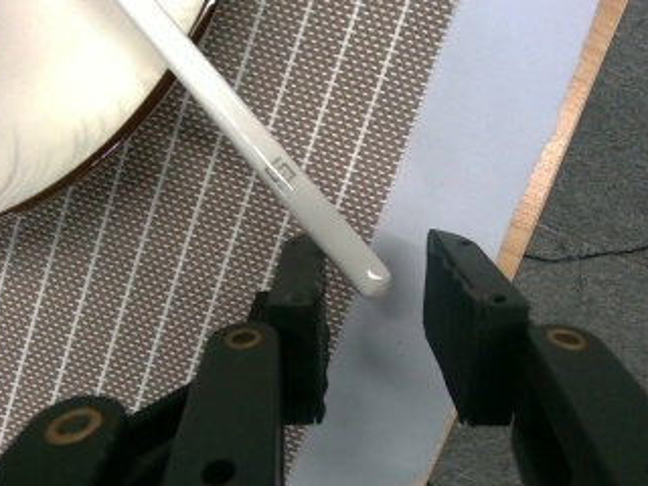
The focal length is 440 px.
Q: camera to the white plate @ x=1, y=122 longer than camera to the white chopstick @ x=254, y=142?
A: yes
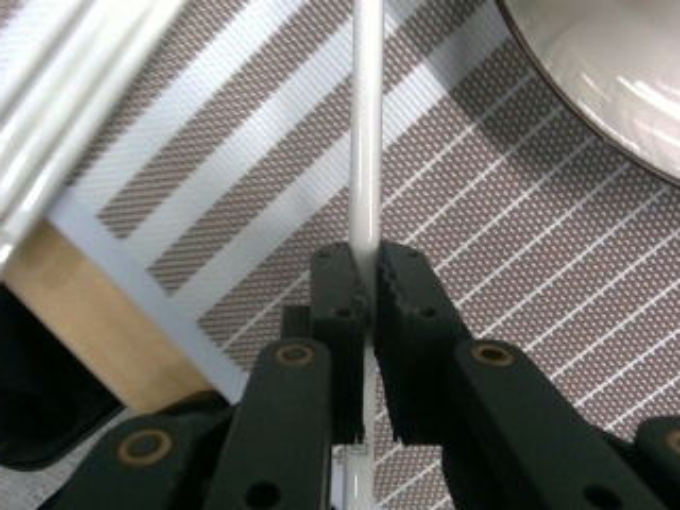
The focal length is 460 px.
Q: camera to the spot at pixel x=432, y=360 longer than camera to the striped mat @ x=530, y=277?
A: no
